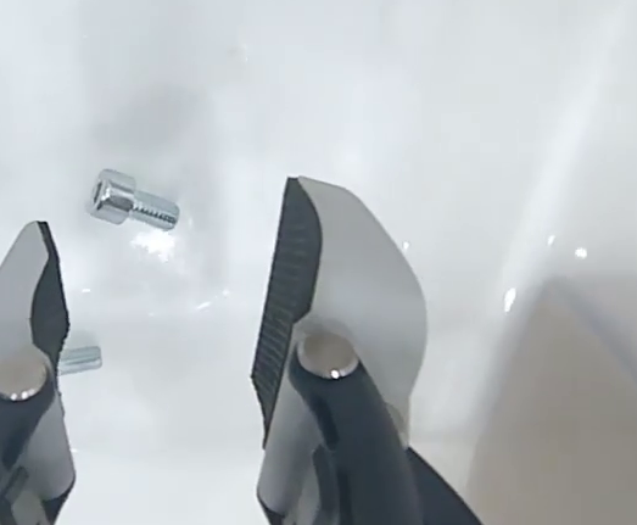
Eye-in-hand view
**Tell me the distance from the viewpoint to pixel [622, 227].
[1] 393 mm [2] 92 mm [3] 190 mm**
[3]

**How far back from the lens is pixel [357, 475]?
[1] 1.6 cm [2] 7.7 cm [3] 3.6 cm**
[2]

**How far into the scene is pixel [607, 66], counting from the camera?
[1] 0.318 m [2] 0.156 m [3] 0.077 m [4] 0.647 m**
[2]

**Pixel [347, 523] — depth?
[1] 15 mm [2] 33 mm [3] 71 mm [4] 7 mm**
[3]

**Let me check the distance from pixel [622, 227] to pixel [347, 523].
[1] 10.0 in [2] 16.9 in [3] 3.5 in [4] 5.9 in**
[4]

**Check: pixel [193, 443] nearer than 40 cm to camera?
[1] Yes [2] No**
[1]

